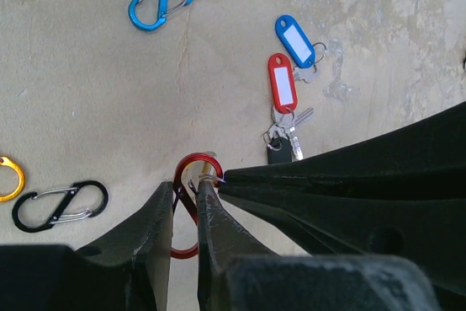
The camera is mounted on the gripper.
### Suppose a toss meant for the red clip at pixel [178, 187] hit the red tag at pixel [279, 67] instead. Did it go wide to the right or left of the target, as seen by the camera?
right

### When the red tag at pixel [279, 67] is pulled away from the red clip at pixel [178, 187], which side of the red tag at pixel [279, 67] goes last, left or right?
left

